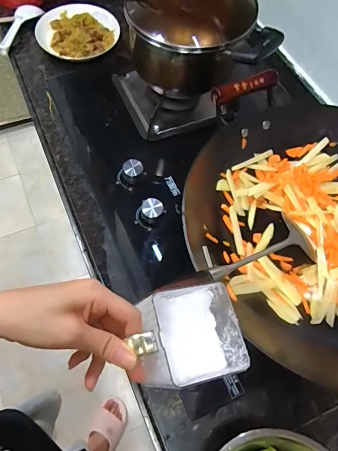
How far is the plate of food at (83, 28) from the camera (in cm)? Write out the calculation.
Edge pixels: (34, 32), (120, 32)
Actual span ≈ 20.2 cm
Span in the image = 120 - 34 = 86 px
Focal length ≈ 340 px
Depth = focal length · actual span / span in the image = 340 · 20.2 / 86 = 79.9 cm
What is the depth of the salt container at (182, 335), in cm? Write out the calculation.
Edge pixels: (128, 343), (235, 313)
Actual span ≈ 10.1 cm
Span in the image = √((235 - 128)² + (343 - 313)²) = 111 px
Depth = focal length · actual span / span in the image = 340 · 10.1 / 111 = 30.9 cm
